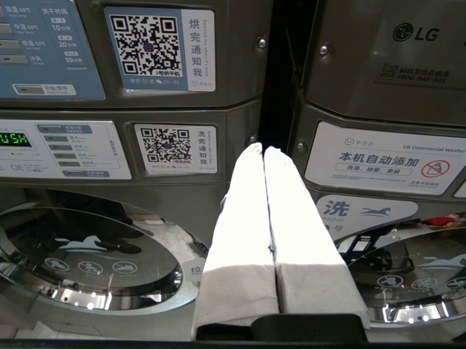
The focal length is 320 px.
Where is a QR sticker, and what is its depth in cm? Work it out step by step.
Position in the image: (175, 148)
Edge pixels: (140, 150), (216, 148)
Size in pixels = sqrt((216 - 140)^2 + (150 - 148)^2) = 76 px
True size: about 10.0 cm
Depth = focal length * true size / size in pixels = 320 * 10.0 / 76 = 42.1 cm
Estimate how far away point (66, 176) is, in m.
0.448
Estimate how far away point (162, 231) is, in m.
0.581
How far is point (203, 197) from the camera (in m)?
0.492
